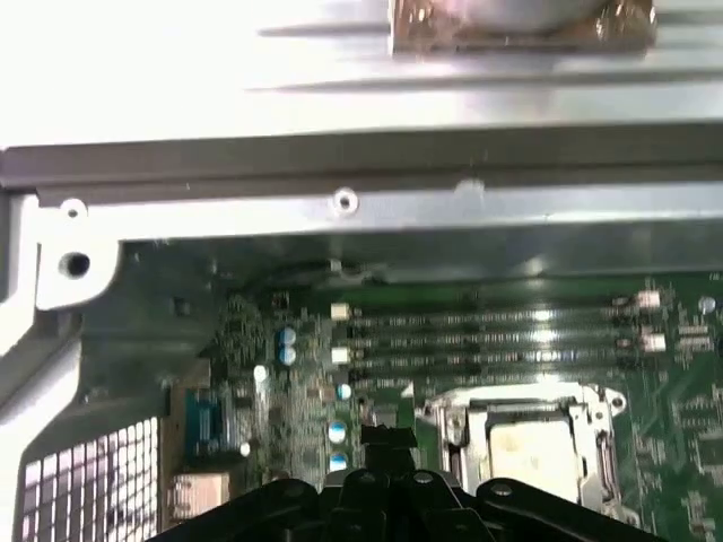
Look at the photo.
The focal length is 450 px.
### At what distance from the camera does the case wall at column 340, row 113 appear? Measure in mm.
259

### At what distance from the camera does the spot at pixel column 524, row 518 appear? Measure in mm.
100

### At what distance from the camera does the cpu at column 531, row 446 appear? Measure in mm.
213

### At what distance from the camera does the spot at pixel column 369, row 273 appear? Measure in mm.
218

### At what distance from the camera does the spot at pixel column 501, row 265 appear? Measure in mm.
209

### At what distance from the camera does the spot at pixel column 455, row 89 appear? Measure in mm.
262

